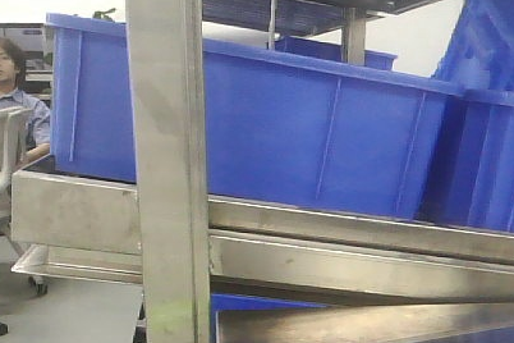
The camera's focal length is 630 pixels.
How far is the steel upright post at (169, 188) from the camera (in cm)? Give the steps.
Real size ≈ 6.2 cm
Edges: (137, 189), (206, 187)
Apparent size = √((206 - 137)² + (189 - 187)²) = 69 px
Distance from the camera = focal length × real size / apparent size = 630 × 6.2 / 69 = 56.6 cm
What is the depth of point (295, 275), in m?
0.609
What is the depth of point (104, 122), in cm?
72.6
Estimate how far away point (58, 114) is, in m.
0.719
